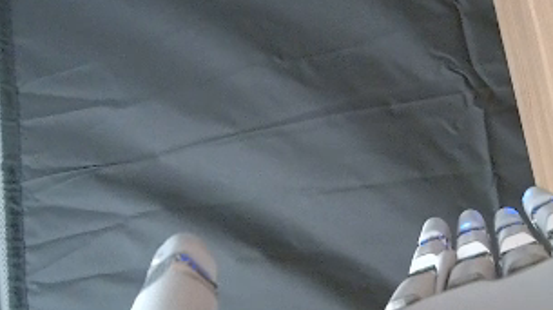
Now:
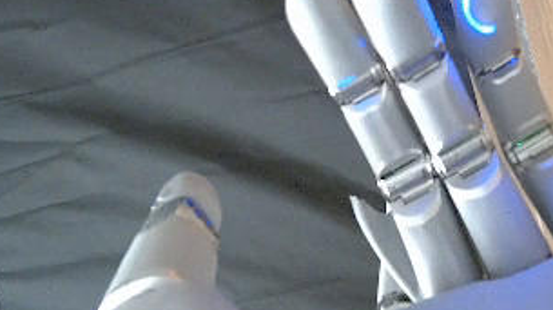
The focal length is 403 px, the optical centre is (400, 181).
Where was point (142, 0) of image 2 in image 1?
[213, 87]
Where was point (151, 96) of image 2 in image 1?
[207, 177]
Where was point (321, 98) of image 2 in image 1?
[371, 194]
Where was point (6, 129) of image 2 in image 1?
[73, 197]
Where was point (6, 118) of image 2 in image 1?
[75, 186]
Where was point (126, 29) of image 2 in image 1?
[194, 112]
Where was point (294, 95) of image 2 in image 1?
[344, 188]
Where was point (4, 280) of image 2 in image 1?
out of view
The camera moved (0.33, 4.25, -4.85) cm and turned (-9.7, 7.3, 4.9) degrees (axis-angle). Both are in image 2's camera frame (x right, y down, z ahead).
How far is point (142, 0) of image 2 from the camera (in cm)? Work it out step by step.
Same point in image 1: (213, 87)
Lens distortion: small, but non-square pixels can throw off triangulation
Depth by eye ~ 63.2 cm
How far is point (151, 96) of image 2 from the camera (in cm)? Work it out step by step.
Same point in image 1: (207, 177)
Lens distortion: small, but non-square pixels can throw off triangulation
Depth by eye ~ 64.6 cm
